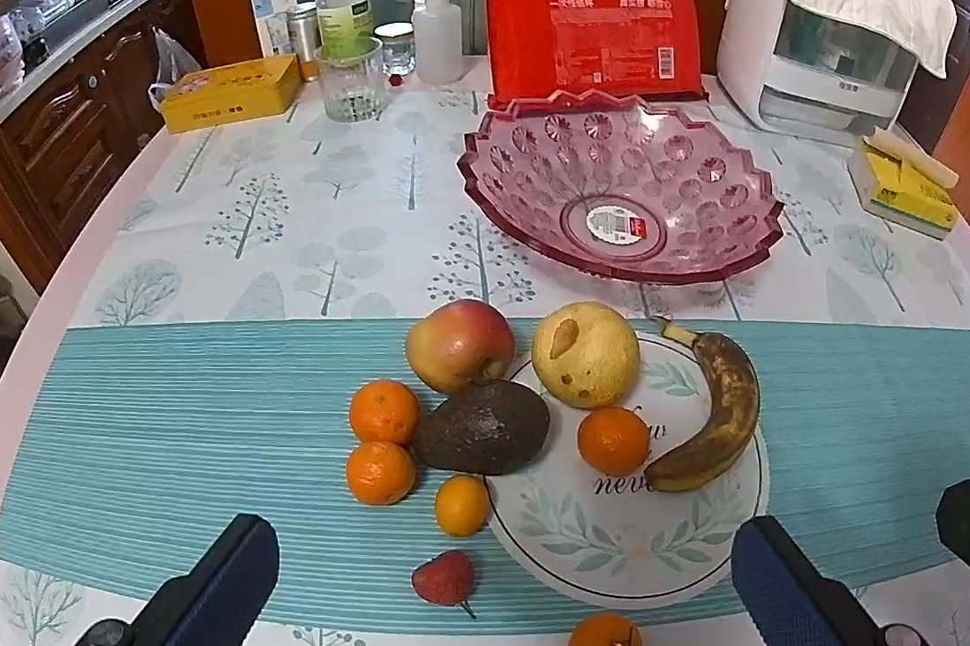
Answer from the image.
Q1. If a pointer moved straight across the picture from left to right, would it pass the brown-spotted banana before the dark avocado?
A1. No

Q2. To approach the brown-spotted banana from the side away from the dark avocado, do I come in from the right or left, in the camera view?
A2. Right

